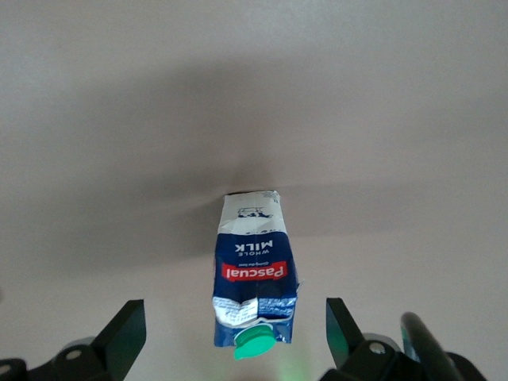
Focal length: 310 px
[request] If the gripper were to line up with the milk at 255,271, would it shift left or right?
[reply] right
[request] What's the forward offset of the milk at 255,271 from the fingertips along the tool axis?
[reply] 94 mm
